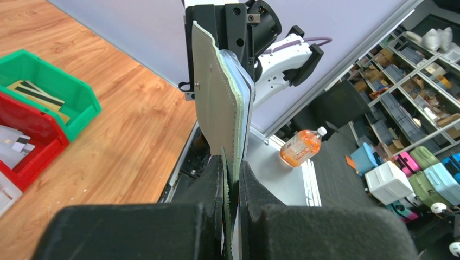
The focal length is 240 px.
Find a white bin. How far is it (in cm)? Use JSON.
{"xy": [388, 185], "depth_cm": 323.6}
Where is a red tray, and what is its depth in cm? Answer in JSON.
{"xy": [21, 117], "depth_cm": 41.7}
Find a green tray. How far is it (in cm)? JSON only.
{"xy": [23, 67], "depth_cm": 48.5}
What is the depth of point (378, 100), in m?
4.883
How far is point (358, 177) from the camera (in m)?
3.709
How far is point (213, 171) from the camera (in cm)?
11.2
